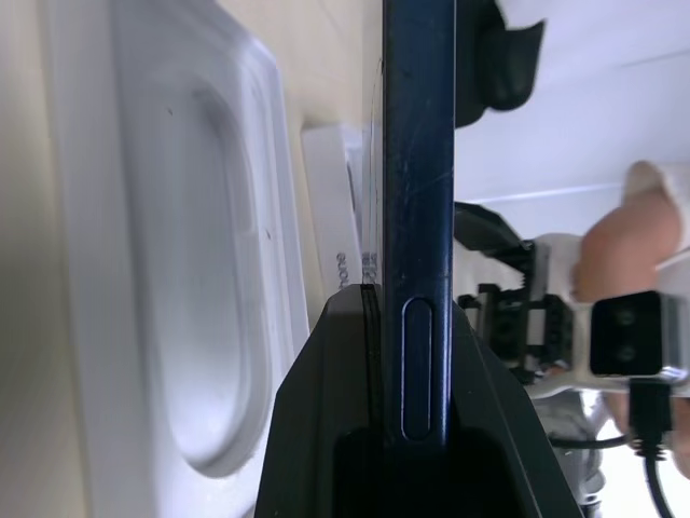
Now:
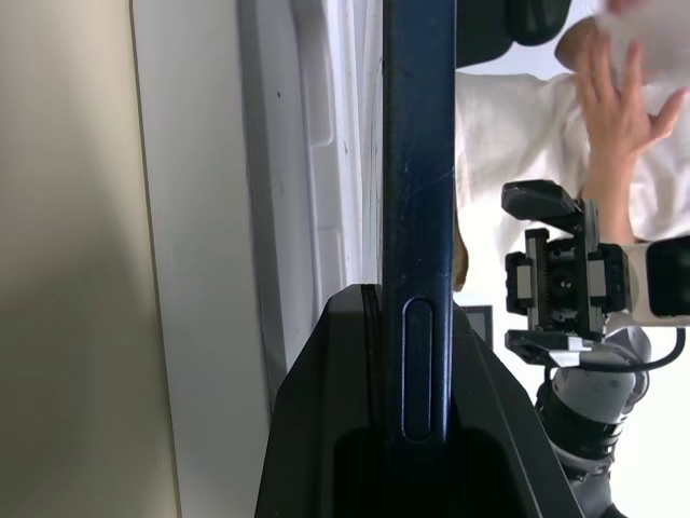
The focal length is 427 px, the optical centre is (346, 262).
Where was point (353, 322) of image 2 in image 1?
on the gripper
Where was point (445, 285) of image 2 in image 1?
on the gripper
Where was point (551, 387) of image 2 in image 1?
hidden
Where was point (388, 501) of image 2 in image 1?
on the gripper
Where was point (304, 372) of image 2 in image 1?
on the gripper
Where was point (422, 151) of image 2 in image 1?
on the gripper
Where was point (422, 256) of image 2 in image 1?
on the gripper
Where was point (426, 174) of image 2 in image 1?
on the gripper
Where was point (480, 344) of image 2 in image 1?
on the gripper
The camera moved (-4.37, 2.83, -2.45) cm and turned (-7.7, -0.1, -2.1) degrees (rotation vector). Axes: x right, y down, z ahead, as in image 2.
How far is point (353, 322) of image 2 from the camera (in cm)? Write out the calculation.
Same point in image 1: it moves with the camera, so can't triangulate
Depth ≈ 7.2 cm
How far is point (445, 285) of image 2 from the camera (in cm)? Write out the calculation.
Same point in image 1: it moves with the camera, so can't triangulate
Depth ≈ 6.0 cm
